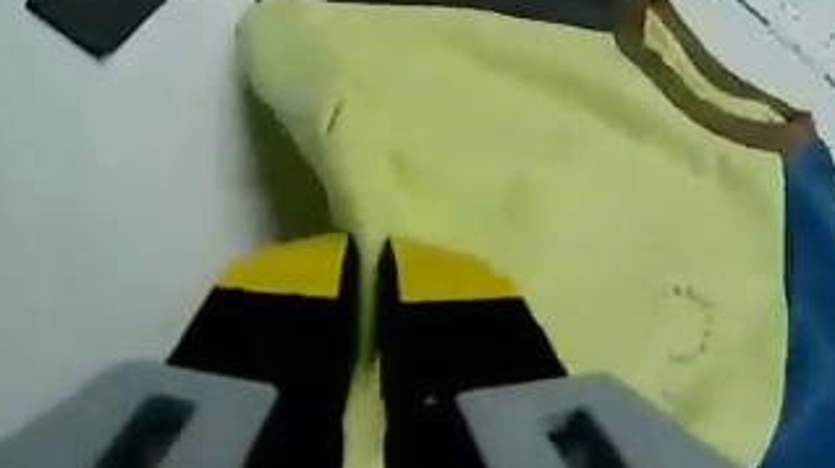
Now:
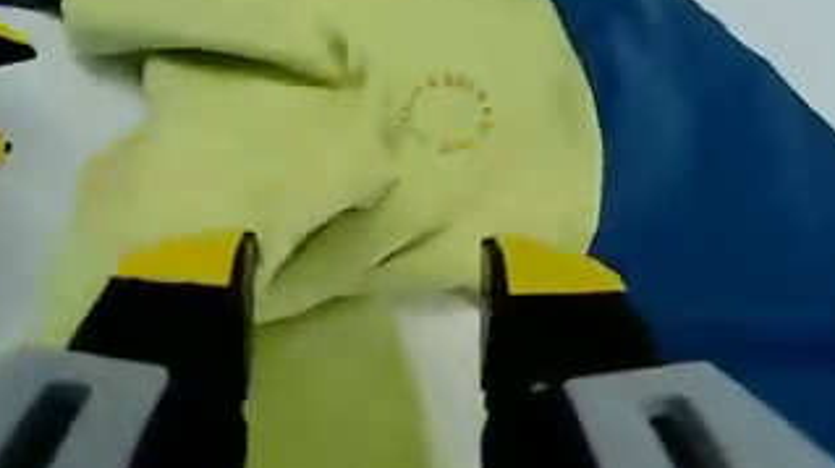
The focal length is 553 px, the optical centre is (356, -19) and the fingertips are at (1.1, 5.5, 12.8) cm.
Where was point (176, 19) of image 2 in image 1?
[431, 105]
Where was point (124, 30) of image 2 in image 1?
[356, 87]
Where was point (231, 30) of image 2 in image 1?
[487, 145]
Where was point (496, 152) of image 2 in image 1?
[704, 376]
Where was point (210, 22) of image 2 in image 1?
[467, 126]
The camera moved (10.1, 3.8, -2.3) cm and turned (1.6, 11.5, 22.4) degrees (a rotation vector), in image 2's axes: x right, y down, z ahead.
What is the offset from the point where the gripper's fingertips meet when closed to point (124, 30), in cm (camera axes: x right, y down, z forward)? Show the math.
In image 1: (356, 87)
Lens distortion: too large to triangulate
Depth by eye ≈ 24.6 cm
Right of the camera ≈ -11.0 cm
Down from the camera ≈ 2.3 cm
From the fingertips = (right, down, depth) − fingertips = (-11.0, 2.3, 24.6) − (1.1, 5.5, 12.8) = (-12.1, -3.2, 11.8) cm
Is that point where the fingertips would close? no
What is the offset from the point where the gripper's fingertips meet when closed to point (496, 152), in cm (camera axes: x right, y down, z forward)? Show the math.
In image 1: (704, 376)
Lens distortion: too large to triangulate
Depth by eye ≈ 18.2 cm
Right of the camera ≈ 4.9 cm
Down from the camera ≈ 6.0 cm
From the fingertips = (right, down, depth) − fingertips = (4.9, 6.0, 18.2) − (1.1, 5.5, 12.8) = (3.8, 0.5, 5.4) cm
Is that point where the fingertips would close? no
